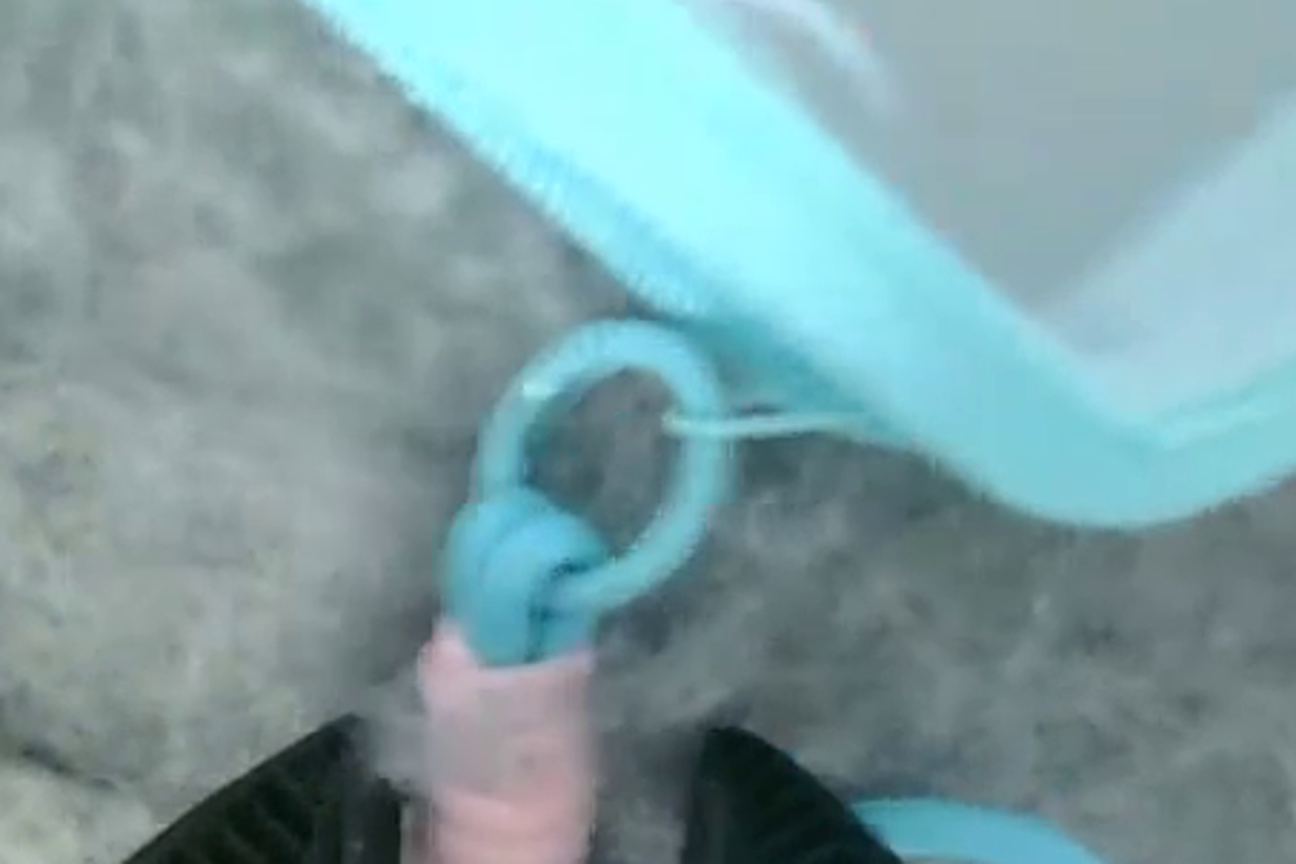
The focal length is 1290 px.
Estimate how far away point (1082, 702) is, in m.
0.116
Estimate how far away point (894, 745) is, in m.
0.118
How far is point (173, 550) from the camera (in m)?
0.110
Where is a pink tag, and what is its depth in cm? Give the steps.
Location: (504, 791)
Edges: (417, 785), (597, 796)
Size in the image = √((597 − 417)² + (796 − 785)²) = 180 px
Actual size ≈ 1.6 cm
Distance = focal length × actual size ÷ size in the image = 1290 × 1.6 ÷ 180 = 11.5 cm
